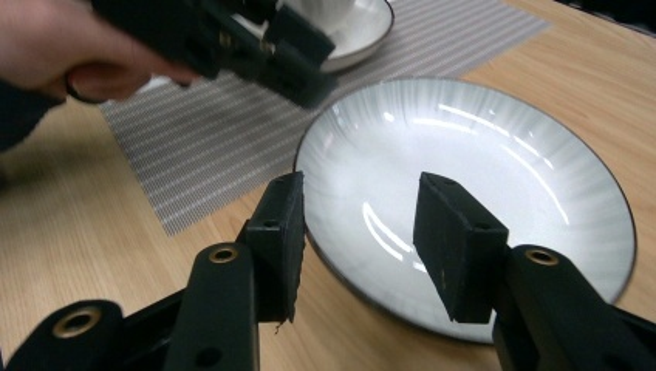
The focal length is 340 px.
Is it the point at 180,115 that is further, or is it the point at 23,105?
the point at 180,115

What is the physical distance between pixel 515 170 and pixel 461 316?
7.04 inches

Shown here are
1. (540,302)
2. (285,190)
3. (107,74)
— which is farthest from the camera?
(107,74)

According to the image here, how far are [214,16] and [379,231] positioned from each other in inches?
5.42

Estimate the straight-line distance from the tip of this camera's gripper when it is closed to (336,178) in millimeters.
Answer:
98

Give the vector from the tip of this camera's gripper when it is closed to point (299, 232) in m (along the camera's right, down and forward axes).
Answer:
(-0.016, 0.006, -0.021)

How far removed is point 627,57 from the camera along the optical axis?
1.109 feet

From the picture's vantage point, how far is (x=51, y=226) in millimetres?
207

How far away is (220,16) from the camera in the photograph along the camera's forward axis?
0.145m

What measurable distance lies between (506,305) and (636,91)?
354mm

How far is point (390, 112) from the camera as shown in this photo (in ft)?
0.793

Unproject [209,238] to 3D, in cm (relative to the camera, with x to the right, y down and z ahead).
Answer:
(-7.1, 3.3, 20.4)

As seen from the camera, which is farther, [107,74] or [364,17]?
[364,17]

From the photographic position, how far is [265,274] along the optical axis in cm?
7.2

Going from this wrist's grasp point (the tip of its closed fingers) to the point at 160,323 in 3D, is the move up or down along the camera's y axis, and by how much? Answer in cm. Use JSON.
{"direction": "down", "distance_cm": 2.0}

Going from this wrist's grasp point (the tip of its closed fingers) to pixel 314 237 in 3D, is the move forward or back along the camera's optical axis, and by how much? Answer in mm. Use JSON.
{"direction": "forward", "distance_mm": 48}

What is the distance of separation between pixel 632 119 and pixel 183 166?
361mm

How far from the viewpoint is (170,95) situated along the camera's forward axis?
0.288m

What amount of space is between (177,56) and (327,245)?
4.24 inches

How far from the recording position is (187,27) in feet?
0.440

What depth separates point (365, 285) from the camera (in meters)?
0.152

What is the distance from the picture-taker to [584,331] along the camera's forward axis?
0.049 metres

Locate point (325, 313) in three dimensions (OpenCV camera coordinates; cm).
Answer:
(-0.1, 6.8, 17.7)

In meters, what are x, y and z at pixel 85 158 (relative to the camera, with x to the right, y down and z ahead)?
(-0.175, -0.019, 0.242)

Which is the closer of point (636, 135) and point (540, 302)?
point (540, 302)

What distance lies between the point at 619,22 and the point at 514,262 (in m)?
2.258

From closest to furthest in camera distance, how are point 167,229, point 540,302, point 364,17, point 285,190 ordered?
point 540,302 → point 285,190 → point 167,229 → point 364,17
